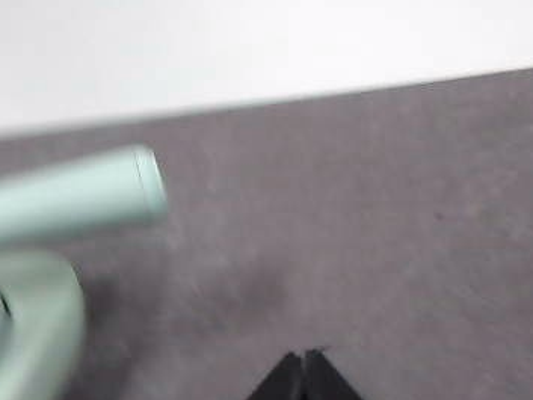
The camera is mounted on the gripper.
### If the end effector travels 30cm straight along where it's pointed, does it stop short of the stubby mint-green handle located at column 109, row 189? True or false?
false

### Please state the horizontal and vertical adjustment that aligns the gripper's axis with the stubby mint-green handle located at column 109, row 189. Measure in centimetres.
It's 8.2cm left and 2.4cm down in the gripper's frame.

